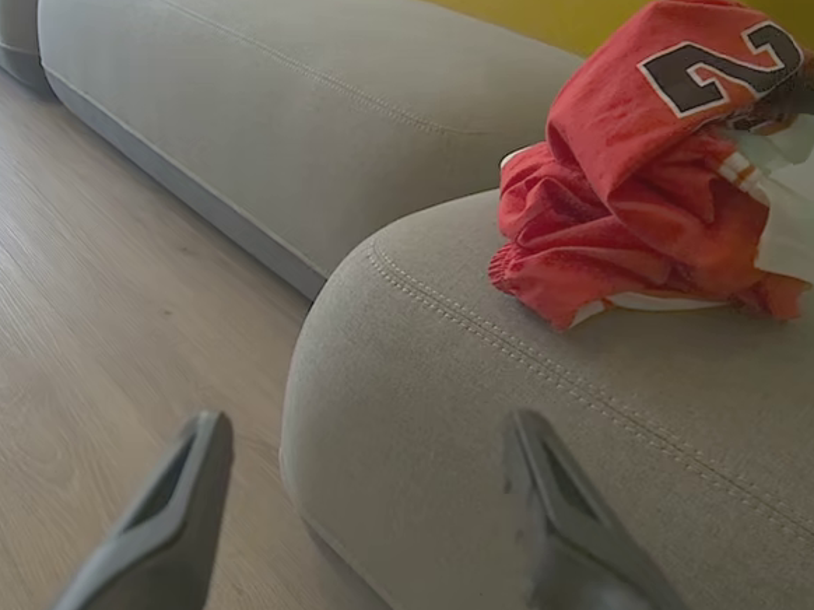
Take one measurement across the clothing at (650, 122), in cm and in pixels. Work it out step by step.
True size ~ 16.6 cm
Edges: (646, 7), (658, 307)
Size in pixels = sqrt((658 - 646)**2 + (307 - 7)**2) = 300 px
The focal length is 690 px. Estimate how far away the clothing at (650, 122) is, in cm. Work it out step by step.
Distance from the camera = focal length * true size / size in pixels = 690 * 16.6 / 300 = 38.2 cm
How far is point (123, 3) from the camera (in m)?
1.151
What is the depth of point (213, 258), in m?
1.106
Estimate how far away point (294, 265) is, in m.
0.967
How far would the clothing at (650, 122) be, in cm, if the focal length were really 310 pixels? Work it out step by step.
Distance from the camera = focal length * true size / size in pixels = 310 * 16.6 / 300 = 17.2 cm
